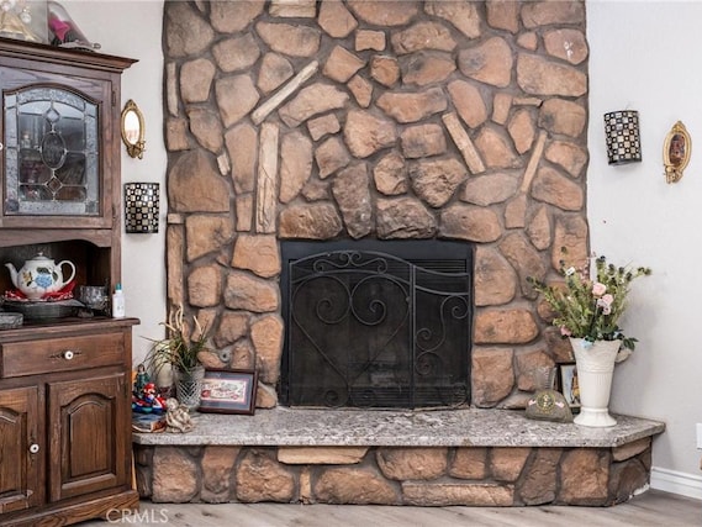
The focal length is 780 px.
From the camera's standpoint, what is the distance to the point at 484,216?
370cm

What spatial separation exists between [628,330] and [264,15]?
7.39 ft

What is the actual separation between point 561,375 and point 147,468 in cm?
192

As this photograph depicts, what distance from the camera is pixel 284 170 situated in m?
3.67

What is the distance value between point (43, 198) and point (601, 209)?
2.49 metres

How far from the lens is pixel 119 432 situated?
3092mm

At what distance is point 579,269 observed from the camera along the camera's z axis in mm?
3750

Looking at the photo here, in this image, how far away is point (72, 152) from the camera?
10.00 feet

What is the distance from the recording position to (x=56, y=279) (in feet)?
10.2

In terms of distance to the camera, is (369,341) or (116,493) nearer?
(116,493)

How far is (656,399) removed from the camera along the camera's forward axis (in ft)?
11.6

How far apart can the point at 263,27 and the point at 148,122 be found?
0.70 m

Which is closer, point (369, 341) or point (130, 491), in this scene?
point (130, 491)

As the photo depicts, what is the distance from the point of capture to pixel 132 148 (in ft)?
11.6

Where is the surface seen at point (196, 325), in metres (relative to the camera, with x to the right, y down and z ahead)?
(-0.72, 0.29, 3.66)

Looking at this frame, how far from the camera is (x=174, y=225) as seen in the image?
3.67 m

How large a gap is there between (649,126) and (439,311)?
4.18 feet

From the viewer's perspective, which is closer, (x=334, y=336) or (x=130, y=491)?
(x=130, y=491)

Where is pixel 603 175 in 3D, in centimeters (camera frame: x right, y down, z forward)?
(120, -42, 373)

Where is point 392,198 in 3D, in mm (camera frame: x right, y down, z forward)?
(198, -309, 3692)

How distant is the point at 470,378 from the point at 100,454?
5.58ft
